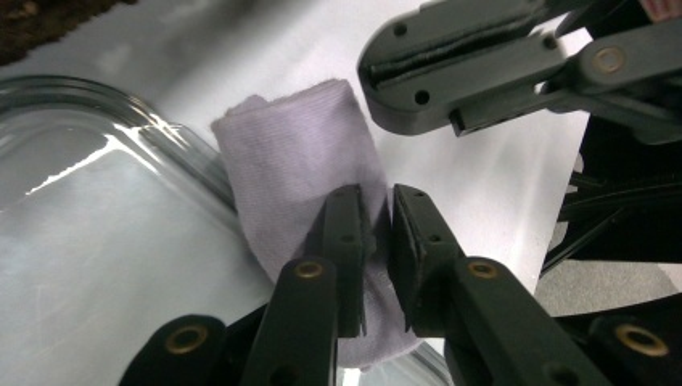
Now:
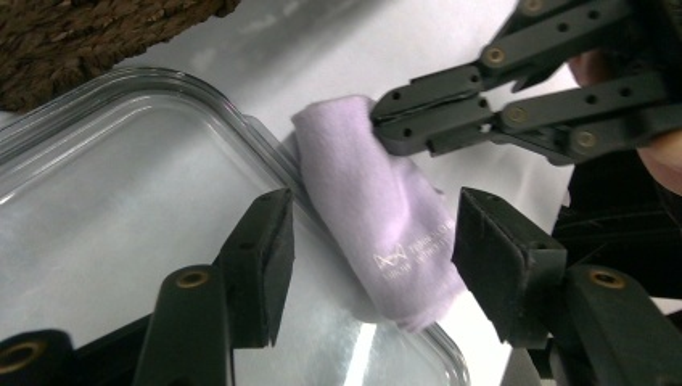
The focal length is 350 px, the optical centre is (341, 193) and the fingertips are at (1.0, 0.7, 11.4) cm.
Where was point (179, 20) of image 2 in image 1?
[60, 13]
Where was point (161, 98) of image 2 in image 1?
[56, 114]
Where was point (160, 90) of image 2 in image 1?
[53, 104]
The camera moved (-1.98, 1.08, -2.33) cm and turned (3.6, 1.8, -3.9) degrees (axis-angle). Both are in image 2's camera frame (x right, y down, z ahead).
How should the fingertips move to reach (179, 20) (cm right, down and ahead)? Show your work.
In image 1: (60, 13)
Lens distortion: small
Corrected for the turn = (60, 13) rotated by (-3.6, -1.8, 3.9) degrees = (63, 17)
Shift in x = 63 − 179 = -116 px
Pixels from centre = 63 − 341 = -278 px
Depth = (focal length × move right − pixels from centre × move ahead) / shift = (350 × (-1.98) − (-278) × (-2.33)) / (-116) = (-693 − 647.74) / (-116) = -1340.74 / (-116) = 11.6 cm
Right of the camera = (x − centre x) × depth / focal length = (179 − 341) × 11.6 / 350 = -5.4 cm
Down from the camera = (y − centre y) × depth / focal length = (20 − 193) × 11.6 / 350 = -5.7 cm
Offset = (right, down, depth) − fingertips = (-5.4, -5.7, 11.6) − (1.0, 0.7, 11.4) = (-6.4, -6.4, 0.2) cm
Between the fingers? no
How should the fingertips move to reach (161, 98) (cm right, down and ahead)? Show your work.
In image 1: (56, 114)
Lens distortion: small
Corrected for the turn = (56, 114) rotated by (-3.6, -1.8, 3.9) degrees = (47, 115)
Shift in x = 47 − 161 = -114 px
Pixels from centre = 47 − 341 = -294 px
Depth = (focal length × move right − pixels from centre × move ahead) / shift = (350 × (-1.98) − (-294) × (-2.33)) / (-114) = (-693 − 685.02) / (-114) = -1378.02 / (-114) = 12.1 cm
Right of the camera = (x − centre x) × depth / focal length = (161 − 341) × 12.1 / 350 = -6.2 cm
Down from the camera = (y − centre y) × depth / focal length = (98 − 193) × 12.1 / 350 = -3.3 cm
Offset = (right, down, depth) − fingertips = (-6.2, -3.3, 12.1) − (1.0, 0.7, 11.4) = (-7.2, -4.0, 0.7) cm
Between the fingers? no
